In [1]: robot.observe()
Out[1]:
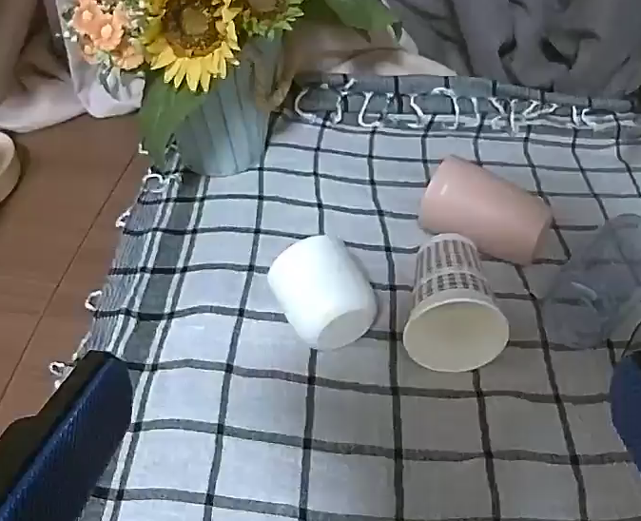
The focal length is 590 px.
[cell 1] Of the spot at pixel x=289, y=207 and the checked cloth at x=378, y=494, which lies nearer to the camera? Should be the checked cloth at x=378, y=494.
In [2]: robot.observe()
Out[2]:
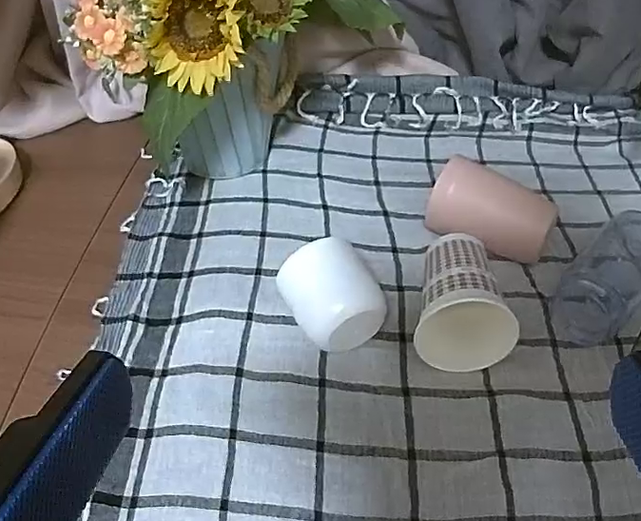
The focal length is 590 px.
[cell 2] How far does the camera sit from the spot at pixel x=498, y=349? It's about 397 mm away.
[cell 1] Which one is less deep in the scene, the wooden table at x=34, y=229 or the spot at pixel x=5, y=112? Looks like the wooden table at x=34, y=229.
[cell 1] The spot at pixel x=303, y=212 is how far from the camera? Approximately 556 mm.
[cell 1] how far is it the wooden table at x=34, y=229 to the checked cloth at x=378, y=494 ~419 mm
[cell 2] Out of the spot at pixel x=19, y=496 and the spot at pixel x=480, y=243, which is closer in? The spot at pixel x=19, y=496 is closest.
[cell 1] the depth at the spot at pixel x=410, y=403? Maybe 394 mm.
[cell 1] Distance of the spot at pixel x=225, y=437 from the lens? About 375 mm.
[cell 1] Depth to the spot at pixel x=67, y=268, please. 506 mm from the camera.
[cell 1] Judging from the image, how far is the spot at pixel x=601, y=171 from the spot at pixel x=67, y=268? About 571 mm apart.
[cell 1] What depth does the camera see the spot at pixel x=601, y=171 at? Its depth is about 604 mm.
